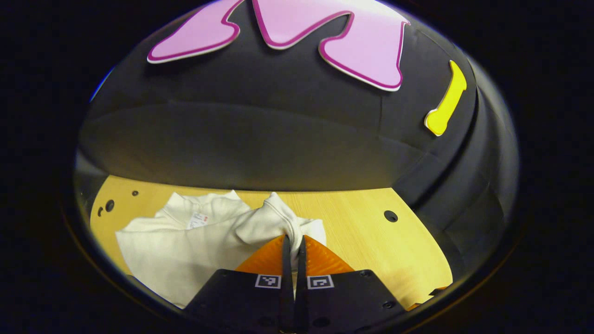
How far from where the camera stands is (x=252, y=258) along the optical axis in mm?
87

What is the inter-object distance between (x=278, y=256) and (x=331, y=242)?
0.194 metres

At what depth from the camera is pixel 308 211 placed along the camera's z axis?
0.318 meters

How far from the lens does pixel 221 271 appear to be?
2.35 inches

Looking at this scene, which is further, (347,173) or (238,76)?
(347,173)

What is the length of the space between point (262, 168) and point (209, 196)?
0.149m

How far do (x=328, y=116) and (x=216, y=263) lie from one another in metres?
0.302

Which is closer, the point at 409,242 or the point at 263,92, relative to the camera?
the point at 263,92

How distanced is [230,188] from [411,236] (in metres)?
0.474

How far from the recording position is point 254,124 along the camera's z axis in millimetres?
170

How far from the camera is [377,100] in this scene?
0.539ft

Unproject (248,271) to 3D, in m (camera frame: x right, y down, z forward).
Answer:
(-0.030, 0.072, 0.070)

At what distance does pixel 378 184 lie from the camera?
411 millimetres

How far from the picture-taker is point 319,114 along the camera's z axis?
0.174 m

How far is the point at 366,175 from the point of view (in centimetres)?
34.0

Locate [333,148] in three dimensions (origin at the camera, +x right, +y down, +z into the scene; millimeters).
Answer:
(60, -41, 236)

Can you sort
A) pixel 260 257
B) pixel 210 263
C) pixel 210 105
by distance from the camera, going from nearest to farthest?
1. pixel 260 257
2. pixel 210 105
3. pixel 210 263

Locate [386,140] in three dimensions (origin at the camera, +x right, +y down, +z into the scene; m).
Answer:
(0.169, -0.065, 0.238)

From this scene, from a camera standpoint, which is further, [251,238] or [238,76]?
[251,238]

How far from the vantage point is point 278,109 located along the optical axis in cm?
15.7

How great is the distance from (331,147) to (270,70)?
16.1cm

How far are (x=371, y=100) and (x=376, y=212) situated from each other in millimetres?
315

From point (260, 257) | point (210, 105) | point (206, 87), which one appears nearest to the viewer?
point (260, 257)
